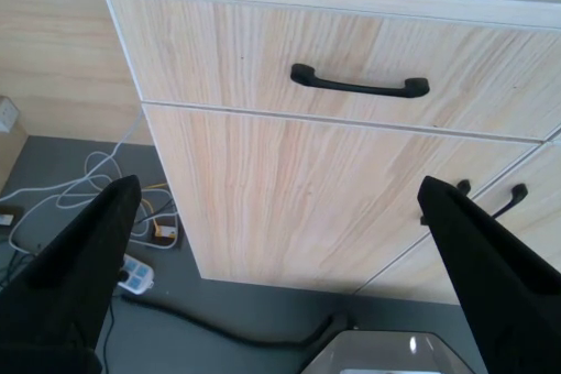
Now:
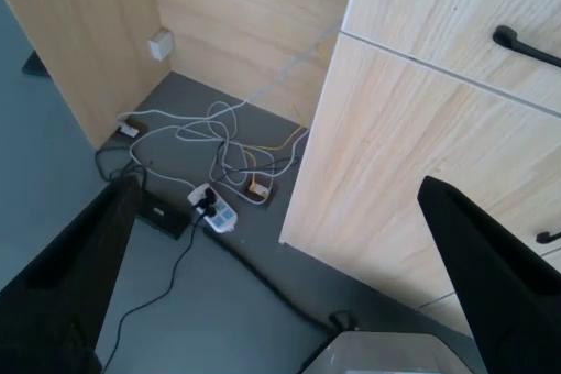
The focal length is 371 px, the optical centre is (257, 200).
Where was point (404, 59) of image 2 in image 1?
[220, 112]
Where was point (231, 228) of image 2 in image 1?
[151, 284]
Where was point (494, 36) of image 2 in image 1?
[292, 77]
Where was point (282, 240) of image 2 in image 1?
[204, 278]
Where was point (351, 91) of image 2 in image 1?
[187, 150]
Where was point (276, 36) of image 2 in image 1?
[121, 74]
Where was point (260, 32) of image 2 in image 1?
[102, 74]
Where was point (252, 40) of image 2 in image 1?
[98, 83]
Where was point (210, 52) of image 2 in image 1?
[61, 106]
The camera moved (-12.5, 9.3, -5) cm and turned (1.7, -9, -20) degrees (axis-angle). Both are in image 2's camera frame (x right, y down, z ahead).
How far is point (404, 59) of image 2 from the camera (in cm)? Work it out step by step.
Match in image 1: (220, 112)
Lens distortion: small
Without the rotation = (220, 112) rotated by (-1.7, 9, 20) degrees = (308, 126)
Parallax in x = 308 − 404 = -96 px
Pixels from centre = 308 − 257 = 51 px
Depth = (focal length × move right − pixels from centre × move ahead) ÷ parallax = (371 × (-12.5) − 51 × (-5)) ÷ (-96) = (-4637.5 − (-255)) ÷ (-96) = -4382.5 ÷ (-96) = 45.7 cm
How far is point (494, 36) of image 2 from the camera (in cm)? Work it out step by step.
Match in image 1: (292, 77)
Lens distortion: small
Without the rotation = (292, 77) rotated by (-1.7, 9, 20) degrees = (390, 115)
Parallax in x = 390 − 494 = -104 px
Pixels from centre = 390 − 257 = 133 px
Depth = (focal length × move right − pixels from centre × move ahead) ÷ parallax = (371 × (-12.5) − 133 × (-5)) ÷ (-104) = (-4637.5 − (-665)) ÷ (-104) = -3972.5 ÷ (-104) = 38.2 cm
